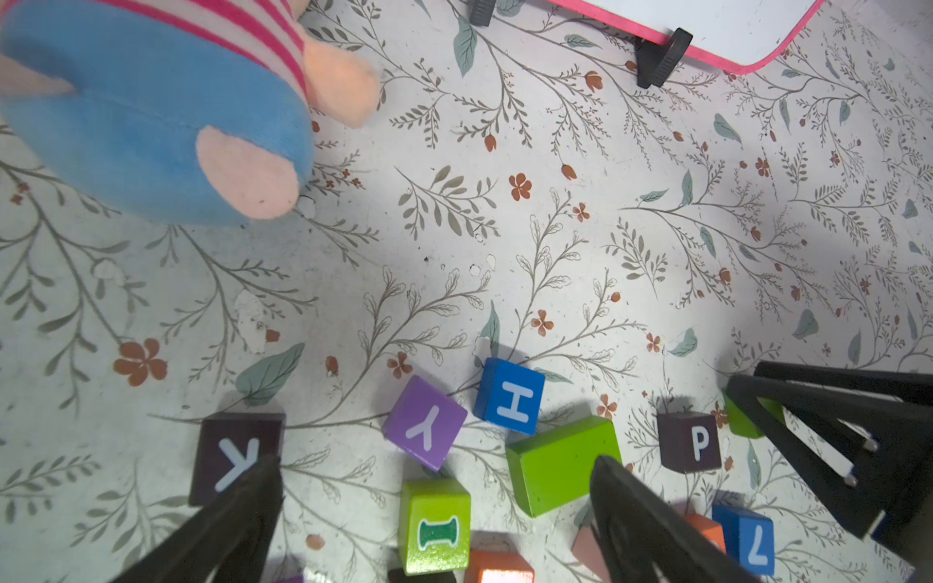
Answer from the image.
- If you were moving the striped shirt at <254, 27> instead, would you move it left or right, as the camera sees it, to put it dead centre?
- Right
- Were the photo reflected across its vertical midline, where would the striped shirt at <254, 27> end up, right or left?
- Right
